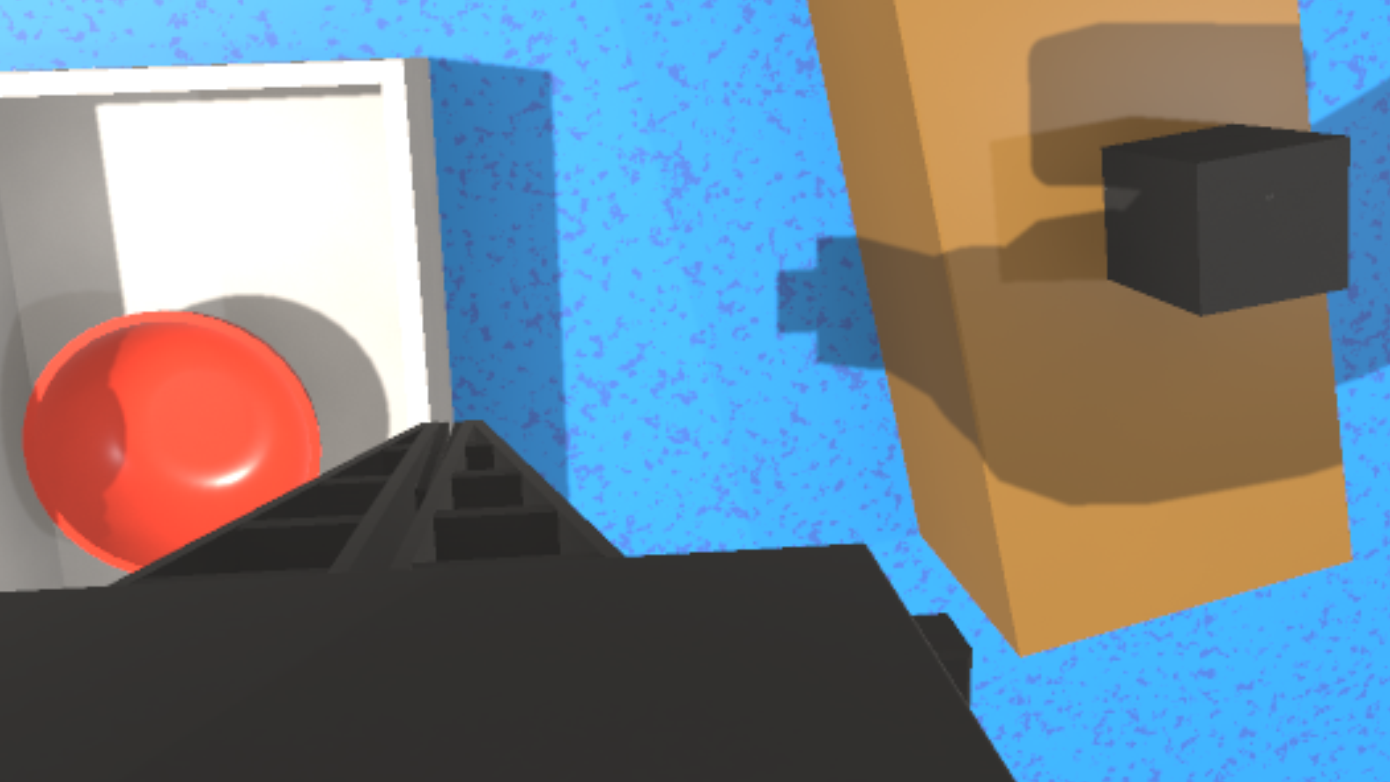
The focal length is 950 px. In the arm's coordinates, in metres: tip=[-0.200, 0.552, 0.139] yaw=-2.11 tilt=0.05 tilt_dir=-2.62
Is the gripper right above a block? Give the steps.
Block: pixel (1230, 215)
Going straight down, the gripper lands at: (493, 235)
Error right in the picture ≈ 0.164 m
Error up in the picture ≈ 0.016 m
Picture right, in the arm's axes = (cos(yaw), sin(yaw)) = (cos(-2.11), sin(-2.11)) = (-0.513, -0.858)
Picture up, in the arm's axes = (-sin(yaw), cos(yaw)) = (0.858, -0.513)
Move = error right * picture right + error up * picture up = 0.164 * (-0.513, -0.858) + 0.016 * (0.858, -0.513) = (-0.070, -0.149) m
New position = tip + move = (-0.200, 0.552) + (-0.070, -0.149) = (-0.270, 0.403) m
Length of the move = sqrt((-0.070)^2 + (-0.149)^2) = 0.165 m
Lined up (within 0.02 m)? 0.165 >= 0.02, so no
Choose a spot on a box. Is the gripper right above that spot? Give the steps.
Box: pixel (992, 194)
Going straight down, the gripper lands at: (493, 235)
Error right in the picture ≈ 0.128 m
Error up in the picture ≈ 0.018 m
Picture right, in the arm's axes = (cos(yaw), sin(yaw)) = (cos(-2.11), sin(-2.11)) = (-0.513, -0.858)
Picture up, in the arm's axes = (-sin(yaw), cos(yaw)) = (0.858, -0.513)
Move = error right * picture right + error up * picture up = 0.128 * (-0.513, -0.858) + 0.018 * (0.858, -0.513) = (-0.050, -0.119) m
New position = tip + move = (-0.200, 0.552) + (-0.050, -0.119) = (-0.250, 0.433) m
Length of the move = sqrt((-0.050)^2 + (-0.119)^2) = 0.129 m
Lined up (within 0.02 m)? 0.129 >= 0.02, so no
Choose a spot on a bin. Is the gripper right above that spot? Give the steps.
Bin: pixel (112, 233)
Going straight down, the gripper lands at: (493, 235)
Error right in the picture ≈ -0.115 m
Error up in the picture ≈ 0.008 m
Picture right, in the arm's axes = (cos(yaw), sin(yaw)) = (cos(-2.11), sin(-2.11)) = (-0.513, -0.858)
Picture up, in the arm's axes = (-sin(yaw), cos(yaw)) = (0.858, -0.513)
Move = error right * picture right + error up * picture up = -0.115 * (-0.513, -0.858) + 0.008 * (0.858, -0.513) = (0.066, 0.095) m
New position = tip + move = (-0.200, 0.552) + (0.066, 0.095) = (-0.134, 0.647) m
Length of the move = sqrt(0.066^2 + 0.095^2) = 0.116 m
Lined up (within 0.02 m)? 0.116 >= 0.02, so no
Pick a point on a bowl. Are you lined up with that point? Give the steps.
Bowl: pixel (165, 434)
Going straight down, the gripper lands at: (493, 235)
Error right in the picture ≈ -0.107 m
Error up in the picture ≈ -0.057 m
Picture right, in the arm's axes = (cos(yaw), sin(yaw)) = (cos(-2.11), sin(-2.11)) = (-0.513, -0.858)
Picture up, in the arm's axes = (-sin(yaw), cos(yaw)) = (0.858, -0.513)
Move = error right * picture right + error up * picture up = -0.107 * (-0.513, -0.858) + (-0.057) * (0.858, -0.513) = (0.006, 0.121) m
New position = tip + move = (-0.200, 0.552) + (0.006, 0.121) = (-0.194, 0.673) m
Length of the move = sqrt(0.006^2 + 0.121^2) = 0.121 m
Lined up (within 0.02 m)? 0.121 >= 0.02, so no
